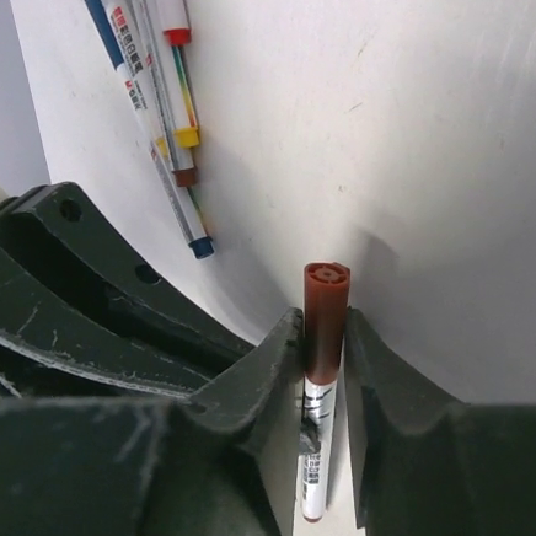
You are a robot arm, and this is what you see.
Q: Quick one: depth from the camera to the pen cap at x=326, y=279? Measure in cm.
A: about 12.1 cm
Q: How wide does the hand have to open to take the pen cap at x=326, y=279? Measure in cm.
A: about 1.1 cm
